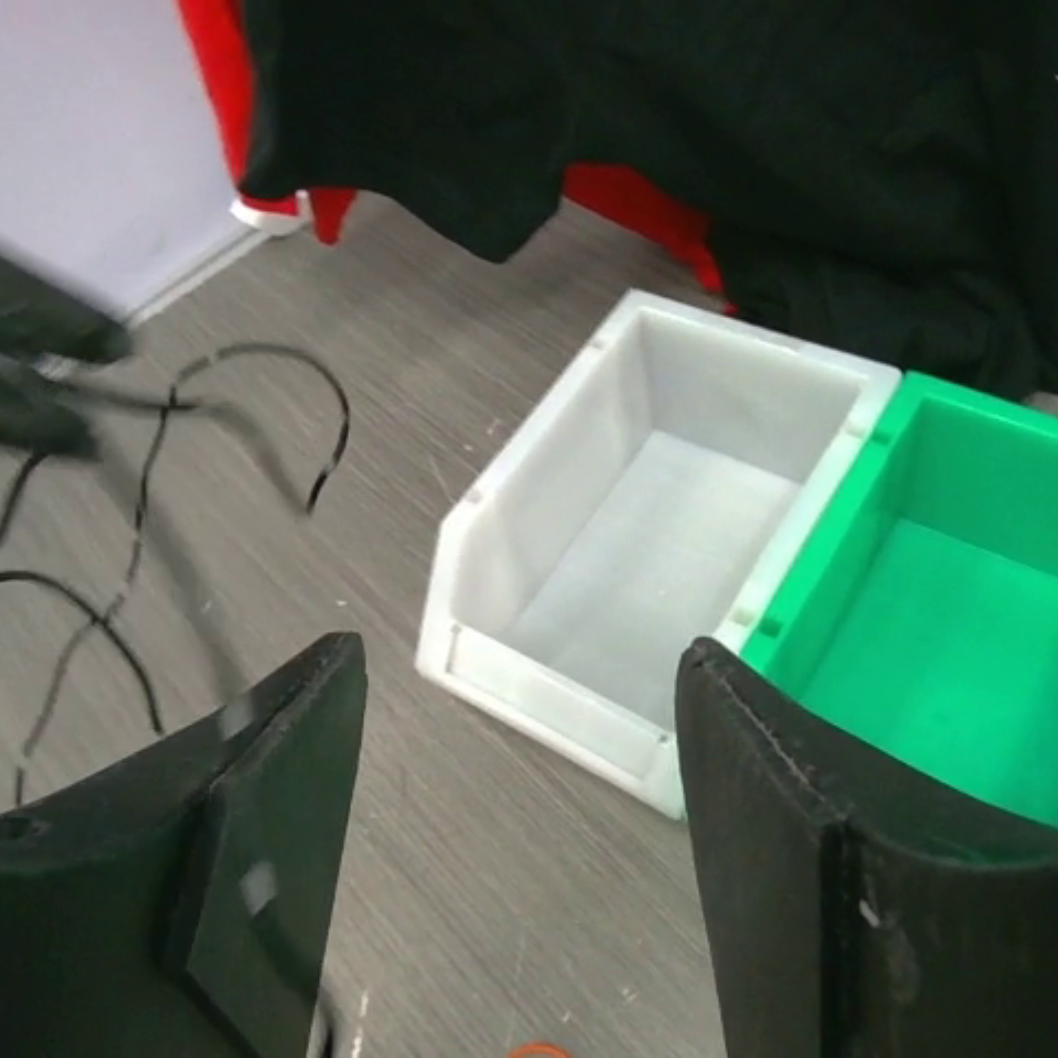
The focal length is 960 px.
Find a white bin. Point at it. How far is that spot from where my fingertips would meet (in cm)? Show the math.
Where the fingertips would meet: at (513, 656), depth ≈ 14.9 cm
White bin: at (624, 530), depth ≈ 43.3 cm
Forward = object depth - fingertip depth = 43.3 - 14.9 = 28.4 cm
Right of the fingertips ≈ 4.5 cm
Down from the fingertips ≈ -2.3 cm
Distance = sqrt(forward^2 + right^2 + down^2) = sqrt(28.4^2 + 4.5^2 + (-2.3)^2) = 28.8 cm
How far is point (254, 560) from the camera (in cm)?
46.8
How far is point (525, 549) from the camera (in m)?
0.39
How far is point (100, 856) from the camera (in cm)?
6.2
